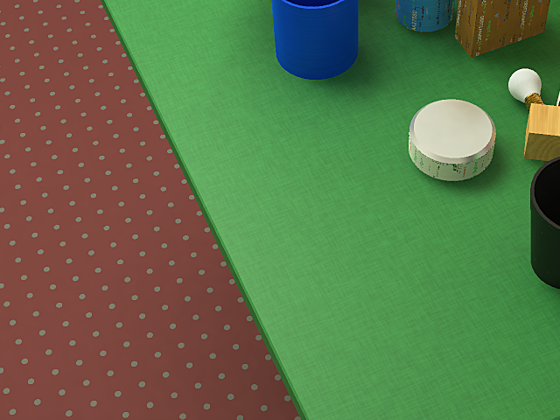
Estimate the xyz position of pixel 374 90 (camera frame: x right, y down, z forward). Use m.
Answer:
(0.100, -0.127, 1.115)

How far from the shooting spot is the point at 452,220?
39.62 inches

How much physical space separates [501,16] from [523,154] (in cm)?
15.8

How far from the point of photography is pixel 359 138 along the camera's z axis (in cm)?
107.5

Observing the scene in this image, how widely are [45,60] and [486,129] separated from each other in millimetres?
1478

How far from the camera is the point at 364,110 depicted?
109.8cm

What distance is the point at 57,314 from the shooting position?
6.239 ft

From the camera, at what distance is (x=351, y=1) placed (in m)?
1.066

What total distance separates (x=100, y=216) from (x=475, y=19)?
1109 mm

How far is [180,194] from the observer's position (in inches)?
80.76

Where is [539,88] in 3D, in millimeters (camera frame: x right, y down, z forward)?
(267, -125, 1072)

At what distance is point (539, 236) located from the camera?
2.971 feet

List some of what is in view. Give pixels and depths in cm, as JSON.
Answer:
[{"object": "block", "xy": [547, 132], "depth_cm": 101.5}, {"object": "bulb", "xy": [526, 87], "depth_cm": 106.8}, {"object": "can", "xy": [451, 140], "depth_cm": 102.1}]

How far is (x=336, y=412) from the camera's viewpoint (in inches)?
35.12

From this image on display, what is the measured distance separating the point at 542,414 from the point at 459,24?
45.1cm
